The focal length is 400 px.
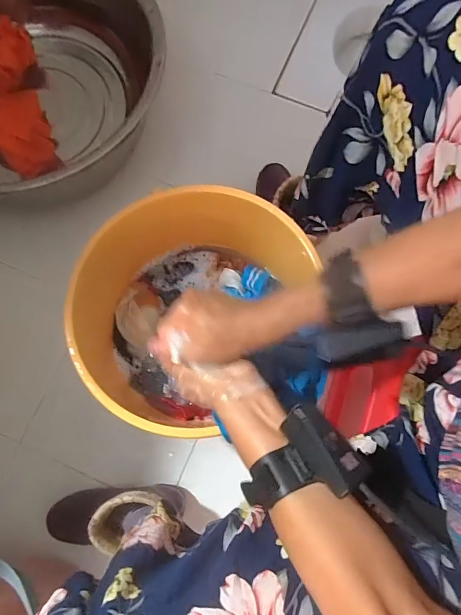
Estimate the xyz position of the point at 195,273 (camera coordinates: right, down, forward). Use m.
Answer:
(-0.056, -0.047, 0.623)

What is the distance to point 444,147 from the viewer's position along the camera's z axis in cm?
41.5

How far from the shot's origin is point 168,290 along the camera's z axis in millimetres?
620

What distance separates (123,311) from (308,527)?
1.380ft

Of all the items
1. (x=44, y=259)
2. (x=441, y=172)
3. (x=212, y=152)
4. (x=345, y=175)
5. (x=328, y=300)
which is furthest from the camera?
(x=212, y=152)

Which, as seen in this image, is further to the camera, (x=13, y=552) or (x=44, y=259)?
(x=44, y=259)

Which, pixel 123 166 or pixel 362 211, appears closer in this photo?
pixel 362 211

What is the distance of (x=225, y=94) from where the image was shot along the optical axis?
3.040 feet

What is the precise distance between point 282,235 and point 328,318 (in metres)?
0.25

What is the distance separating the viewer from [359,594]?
0.796 feet

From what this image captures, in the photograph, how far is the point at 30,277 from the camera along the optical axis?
32.09 inches

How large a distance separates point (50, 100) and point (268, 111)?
0.48 metres

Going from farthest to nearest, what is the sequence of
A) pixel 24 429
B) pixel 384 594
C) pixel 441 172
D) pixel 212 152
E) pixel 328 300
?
1. pixel 212 152
2. pixel 24 429
3. pixel 441 172
4. pixel 328 300
5. pixel 384 594

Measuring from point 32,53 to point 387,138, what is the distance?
2.719 ft

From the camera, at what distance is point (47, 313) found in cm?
79.6

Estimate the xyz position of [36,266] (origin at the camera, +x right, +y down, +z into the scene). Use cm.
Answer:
(-40.1, -7.7, 82.0)

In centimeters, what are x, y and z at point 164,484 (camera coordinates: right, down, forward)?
(-11.7, 31.5, 66.2)

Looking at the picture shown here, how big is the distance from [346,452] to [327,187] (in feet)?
1.32

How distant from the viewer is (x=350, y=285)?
345 mm

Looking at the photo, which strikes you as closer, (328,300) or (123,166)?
(328,300)

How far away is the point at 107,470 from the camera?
2.300ft

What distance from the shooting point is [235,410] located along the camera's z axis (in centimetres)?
34.8

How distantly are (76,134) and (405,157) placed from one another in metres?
0.70
